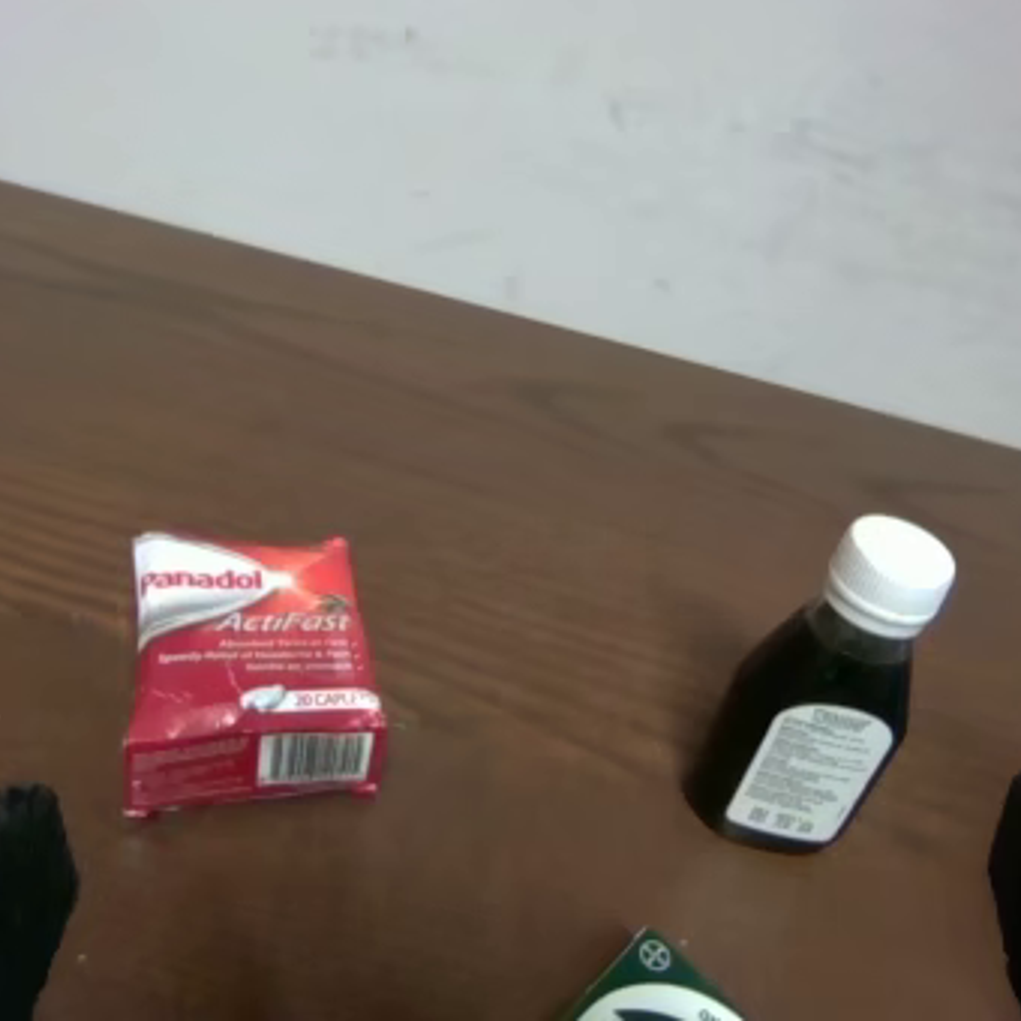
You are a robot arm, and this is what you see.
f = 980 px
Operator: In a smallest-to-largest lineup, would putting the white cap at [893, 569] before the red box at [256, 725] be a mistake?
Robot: no
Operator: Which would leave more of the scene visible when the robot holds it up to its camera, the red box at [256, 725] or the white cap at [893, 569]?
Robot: the white cap
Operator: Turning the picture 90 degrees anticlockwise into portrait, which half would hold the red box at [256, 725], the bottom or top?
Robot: bottom
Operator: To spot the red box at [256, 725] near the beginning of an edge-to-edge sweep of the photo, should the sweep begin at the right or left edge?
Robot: left
